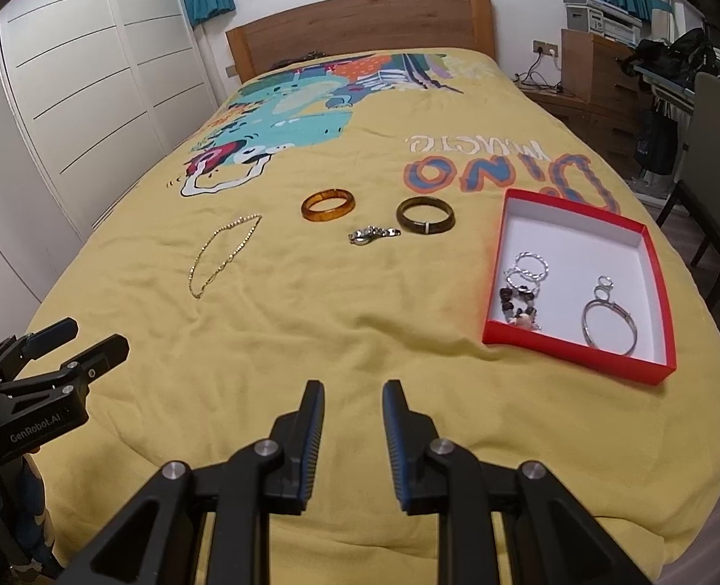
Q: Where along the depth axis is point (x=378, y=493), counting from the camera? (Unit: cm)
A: 18.8 cm
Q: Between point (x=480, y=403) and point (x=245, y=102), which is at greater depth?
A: point (x=245, y=102)
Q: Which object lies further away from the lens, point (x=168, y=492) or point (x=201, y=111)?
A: point (x=201, y=111)
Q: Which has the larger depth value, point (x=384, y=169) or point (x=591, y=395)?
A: point (x=384, y=169)
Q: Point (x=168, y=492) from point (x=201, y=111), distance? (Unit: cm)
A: 222.6 cm
